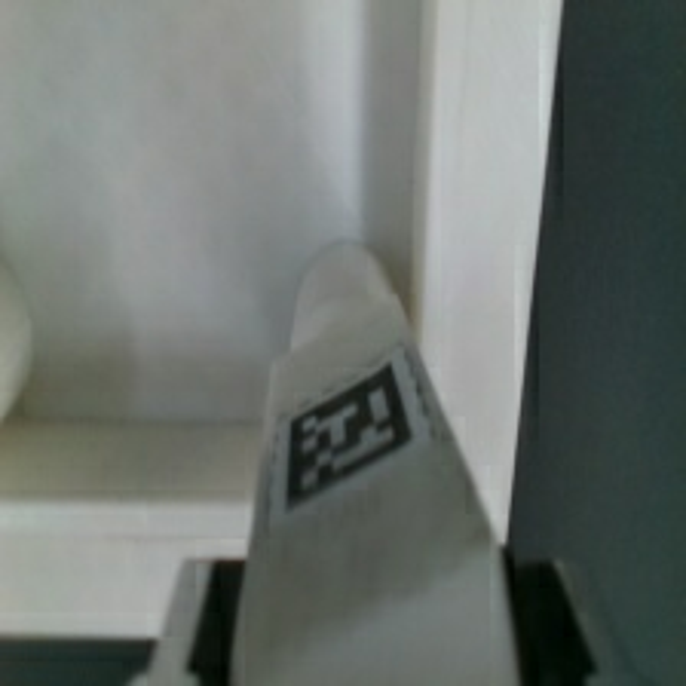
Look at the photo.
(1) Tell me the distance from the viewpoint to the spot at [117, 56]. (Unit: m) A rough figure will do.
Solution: 0.13 meters
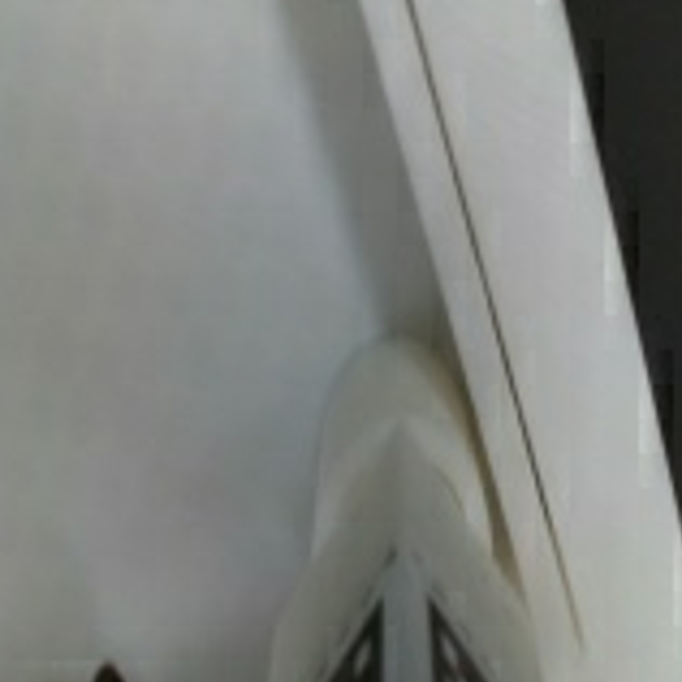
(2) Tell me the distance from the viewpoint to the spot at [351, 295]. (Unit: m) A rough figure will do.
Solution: 0.14 meters
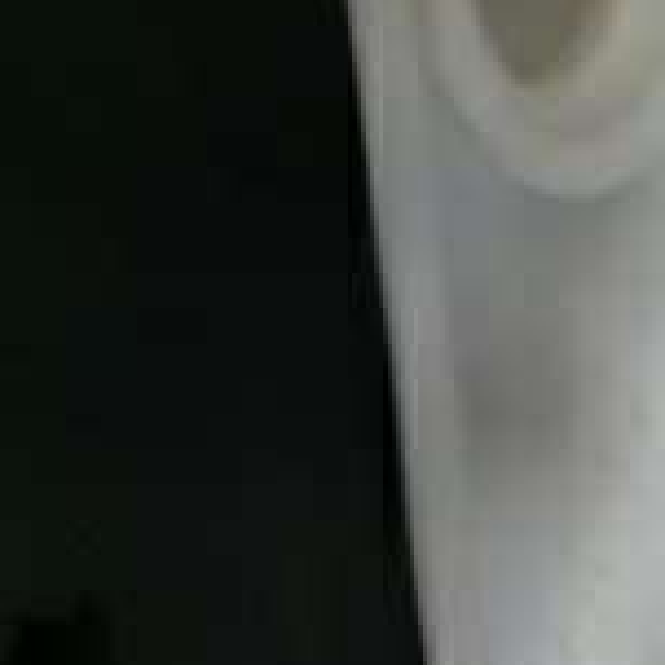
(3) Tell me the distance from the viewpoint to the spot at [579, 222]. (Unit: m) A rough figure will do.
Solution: 0.12 meters
